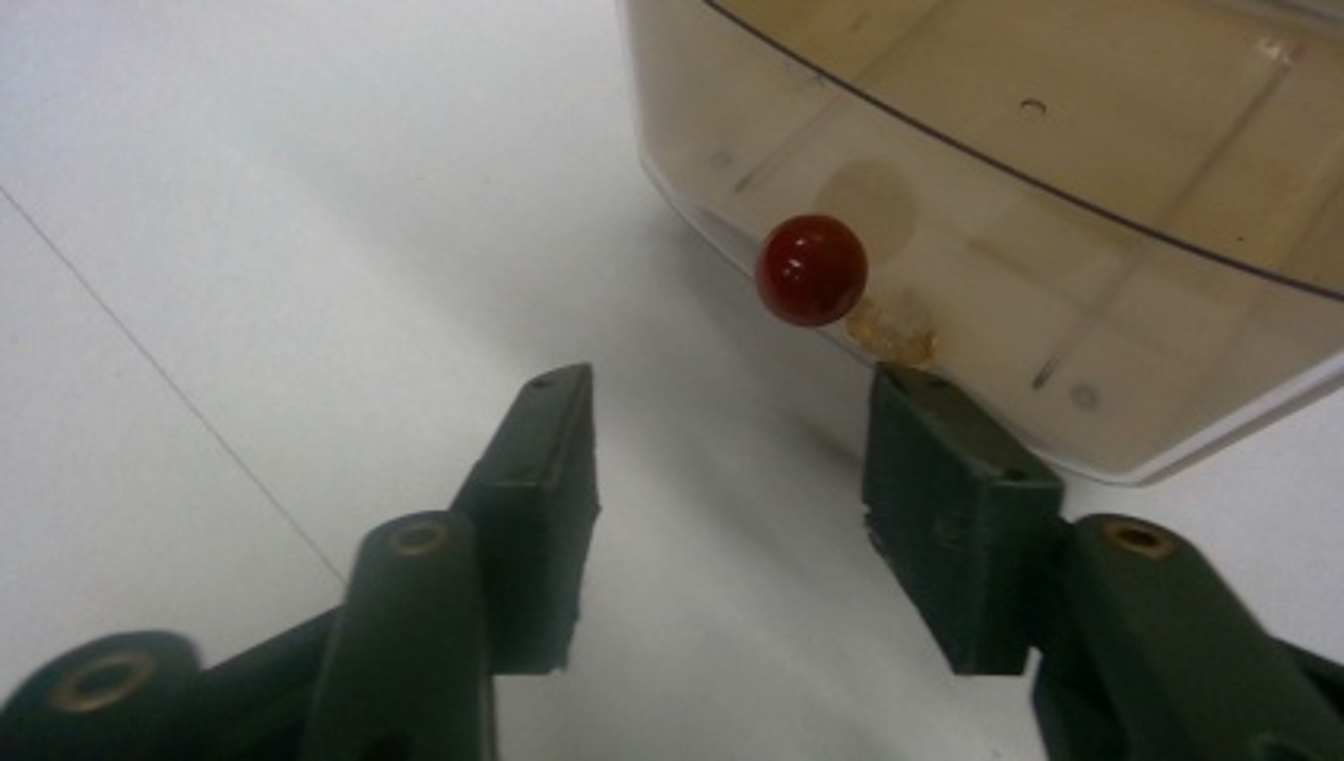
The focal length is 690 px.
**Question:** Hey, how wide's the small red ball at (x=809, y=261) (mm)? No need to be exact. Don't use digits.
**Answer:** seventeen millimetres

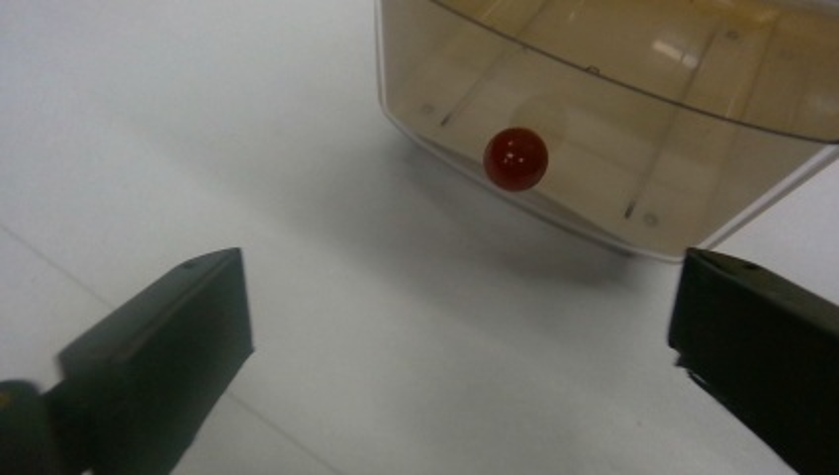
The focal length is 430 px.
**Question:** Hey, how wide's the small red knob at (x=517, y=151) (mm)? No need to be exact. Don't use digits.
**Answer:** seventeen millimetres

